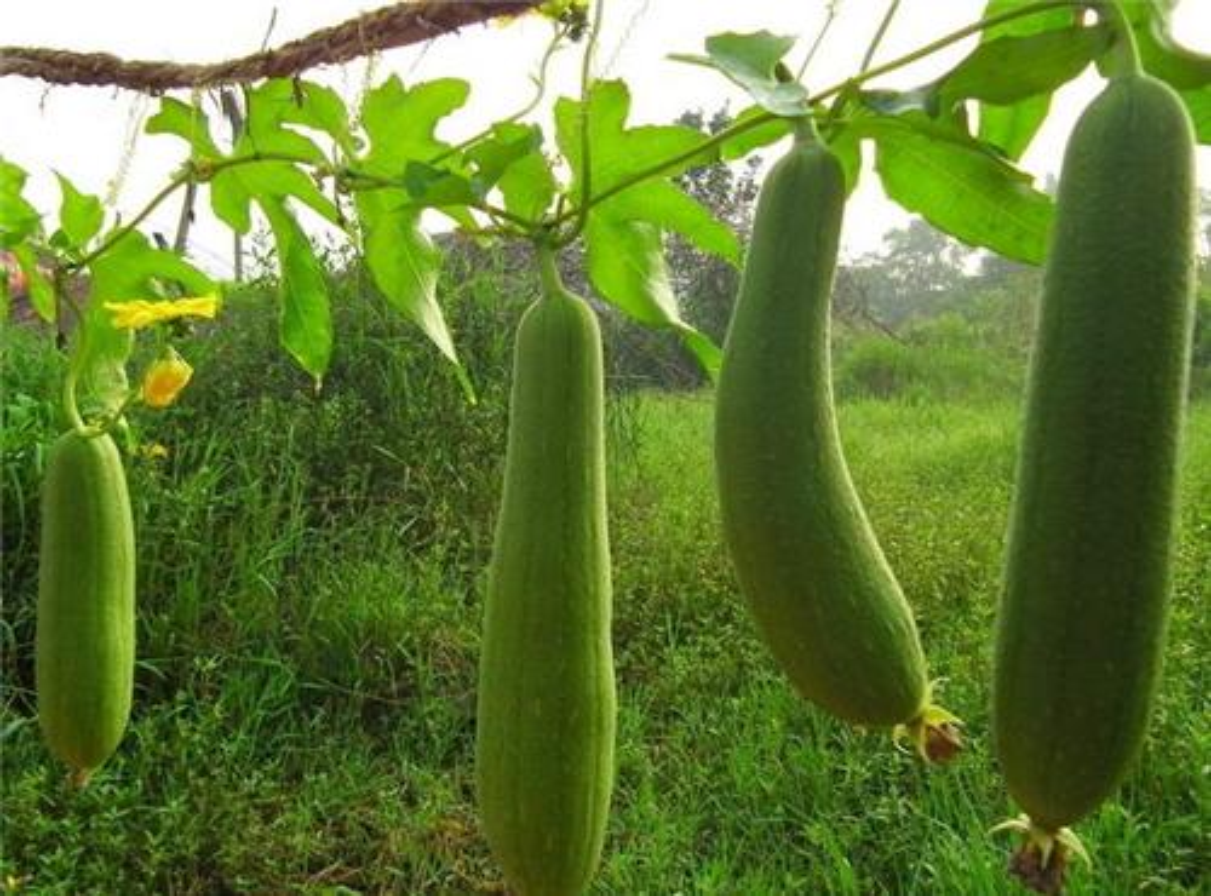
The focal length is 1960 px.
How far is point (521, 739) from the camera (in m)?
0.959
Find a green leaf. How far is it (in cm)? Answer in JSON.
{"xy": [962, 190], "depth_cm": 106.4}
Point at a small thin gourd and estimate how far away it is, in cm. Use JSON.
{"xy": [807, 473], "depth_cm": 87.1}
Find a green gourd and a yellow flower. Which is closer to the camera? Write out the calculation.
Green gourd: pixel (1095, 461), depth: about 78.0 cm
Yellow flower: pixel (158, 311), depth: about 152.8 cm
Compare the depths: 78.0 < 152.8
Closer to the camera: green gourd
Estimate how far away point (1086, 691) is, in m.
0.774
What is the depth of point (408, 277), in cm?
132.3
